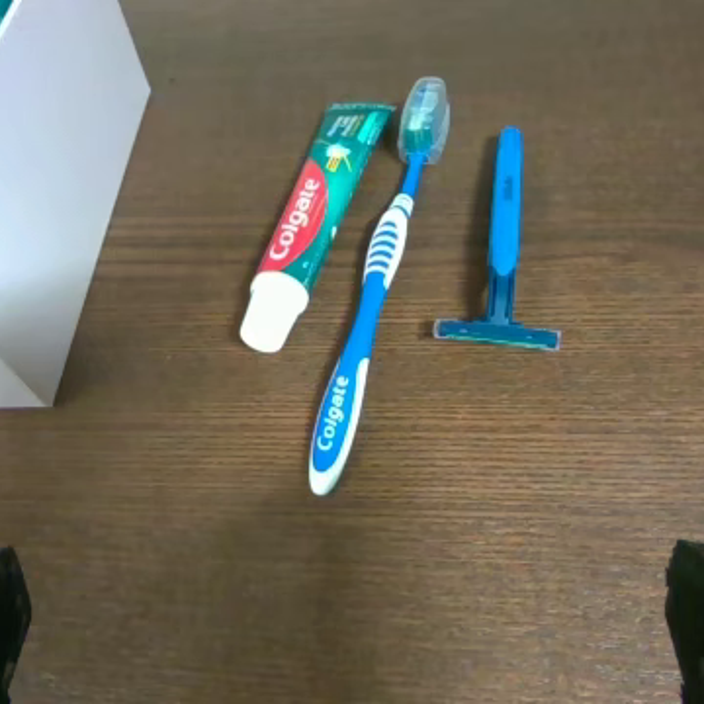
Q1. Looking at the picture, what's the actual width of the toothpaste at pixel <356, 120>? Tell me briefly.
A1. Somewhere near 2.2 centimetres.

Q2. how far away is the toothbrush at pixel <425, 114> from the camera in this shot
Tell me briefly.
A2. Depth: 27.1 centimetres.

